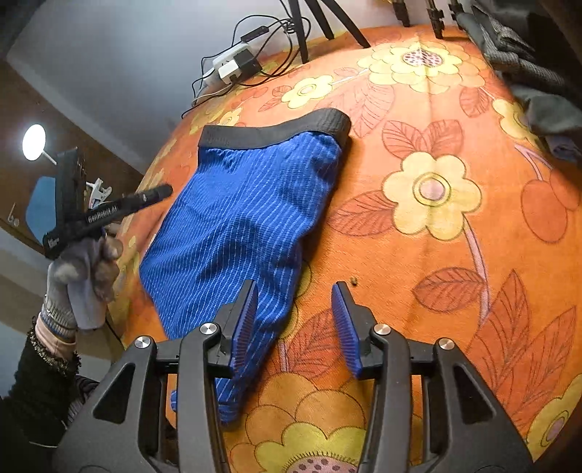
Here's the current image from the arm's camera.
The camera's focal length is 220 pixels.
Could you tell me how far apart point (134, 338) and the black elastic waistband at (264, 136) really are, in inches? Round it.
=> approx 11 in
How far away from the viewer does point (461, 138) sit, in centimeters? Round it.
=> Roughly 12 cm from the viewpoint.
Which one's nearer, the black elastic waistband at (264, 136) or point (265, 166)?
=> I'd say point (265, 166).
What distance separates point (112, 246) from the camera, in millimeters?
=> That's 205 mm.
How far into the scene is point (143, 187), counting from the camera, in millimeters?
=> It's roughly 433 mm from the lens.
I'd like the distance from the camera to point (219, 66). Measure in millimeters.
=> 380 mm.
